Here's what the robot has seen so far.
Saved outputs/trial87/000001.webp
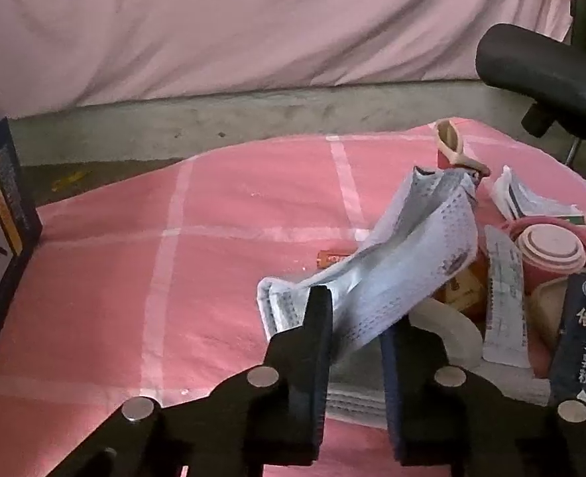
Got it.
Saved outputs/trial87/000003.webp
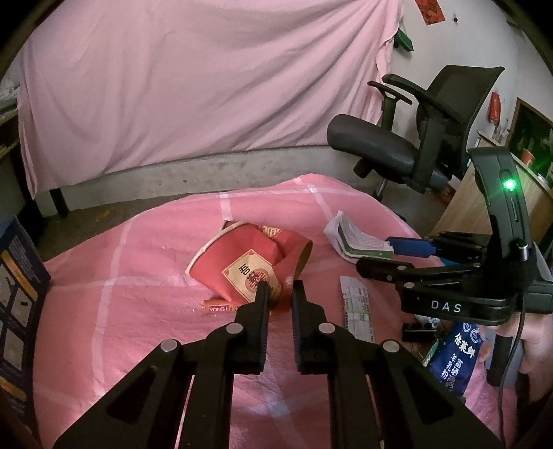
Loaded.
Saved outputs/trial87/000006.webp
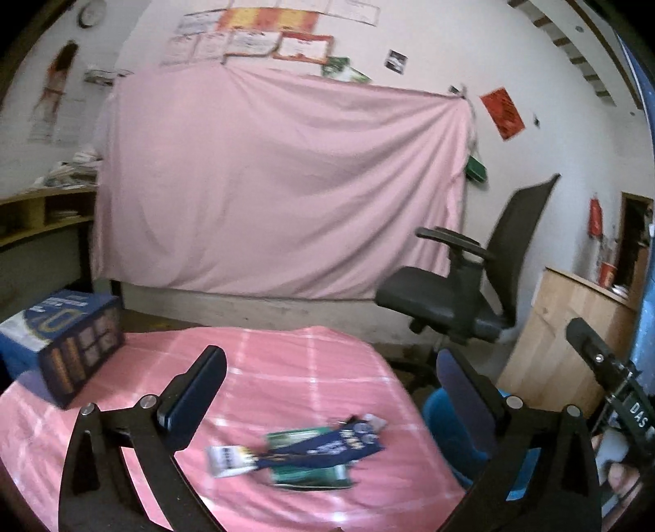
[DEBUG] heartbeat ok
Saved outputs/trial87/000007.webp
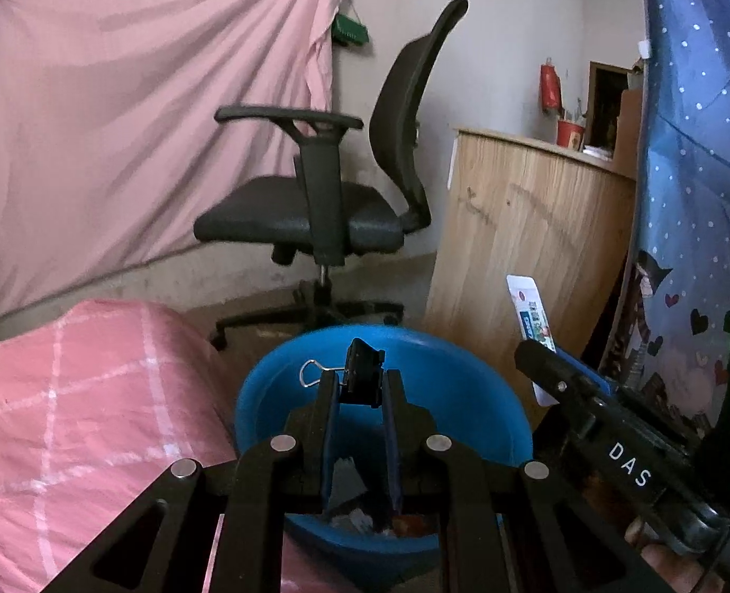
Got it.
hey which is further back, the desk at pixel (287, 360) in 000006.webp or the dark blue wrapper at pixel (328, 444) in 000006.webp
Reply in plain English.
Of the desk at pixel (287, 360) in 000006.webp and the dark blue wrapper at pixel (328, 444) in 000006.webp, the more remote from the camera is the desk.

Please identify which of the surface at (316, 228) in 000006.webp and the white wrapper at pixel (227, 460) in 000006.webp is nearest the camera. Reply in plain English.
Between the white wrapper at pixel (227, 460) in 000006.webp and the surface at (316, 228) in 000006.webp, the nearer to the camera turns out to be the white wrapper at pixel (227, 460) in 000006.webp.

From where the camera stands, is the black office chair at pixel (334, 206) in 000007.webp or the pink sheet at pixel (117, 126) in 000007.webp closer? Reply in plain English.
The black office chair at pixel (334, 206) in 000007.webp and the pink sheet at pixel (117, 126) in 000007.webp differ in depth, and the closer of them is the black office chair.

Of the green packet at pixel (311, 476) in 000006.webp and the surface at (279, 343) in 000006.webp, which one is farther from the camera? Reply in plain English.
Checking the surface at (279, 343) in 000006.webp against the green packet at pixel (311, 476) in 000006.webp, the farther from the camera turns out to be the surface at (279, 343) in 000006.webp.

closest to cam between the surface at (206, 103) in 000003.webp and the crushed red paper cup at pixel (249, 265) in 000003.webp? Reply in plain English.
Of the crushed red paper cup at pixel (249, 265) in 000003.webp and the surface at (206, 103) in 000003.webp, the one nearer the lens is the crushed red paper cup at pixel (249, 265) in 000003.webp.

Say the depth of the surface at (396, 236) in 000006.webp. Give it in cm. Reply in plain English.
Relative to the camera, the surface at (396, 236) in 000006.webp sits at a depth of 116.5 cm.

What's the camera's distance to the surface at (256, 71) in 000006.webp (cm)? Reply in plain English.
Along the camera's viewing axis, the surface at (256, 71) in 000006.webp is 86.3 cm out.

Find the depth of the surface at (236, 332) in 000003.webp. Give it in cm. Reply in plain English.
The depth of the surface at (236, 332) in 000003.webp is 7.3 cm.

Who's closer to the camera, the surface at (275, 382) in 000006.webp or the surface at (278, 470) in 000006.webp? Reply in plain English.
Between the surface at (278, 470) in 000006.webp and the surface at (275, 382) in 000006.webp, the nearer to the camera turns out to be the surface at (278, 470) in 000006.webp.

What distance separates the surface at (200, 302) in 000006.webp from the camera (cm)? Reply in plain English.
Measured from the camera, the surface at (200, 302) in 000006.webp is 118.8 cm away.

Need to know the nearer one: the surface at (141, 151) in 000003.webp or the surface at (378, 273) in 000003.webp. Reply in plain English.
For the surface at (141, 151) in 000003.webp versus the surface at (378, 273) in 000003.webp, closer to the camera is the surface at (378, 273) in 000003.webp.

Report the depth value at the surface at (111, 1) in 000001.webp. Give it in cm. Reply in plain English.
The depth of the surface at (111, 1) in 000001.webp is 80.3 cm.

